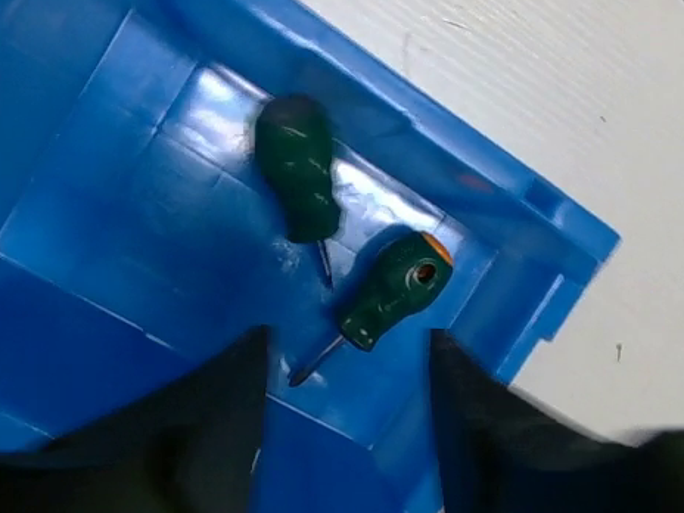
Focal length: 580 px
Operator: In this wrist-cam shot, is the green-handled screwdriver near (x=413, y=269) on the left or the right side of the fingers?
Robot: right
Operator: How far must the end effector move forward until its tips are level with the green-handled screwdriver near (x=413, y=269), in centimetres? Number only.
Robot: 8.6
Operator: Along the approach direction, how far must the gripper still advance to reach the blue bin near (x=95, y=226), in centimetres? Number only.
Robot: 10.0
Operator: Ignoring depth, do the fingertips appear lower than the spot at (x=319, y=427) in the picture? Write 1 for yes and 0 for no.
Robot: 0
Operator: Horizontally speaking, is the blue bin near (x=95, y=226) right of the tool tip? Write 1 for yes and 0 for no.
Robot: 0
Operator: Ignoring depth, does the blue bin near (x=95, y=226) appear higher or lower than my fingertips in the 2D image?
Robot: higher
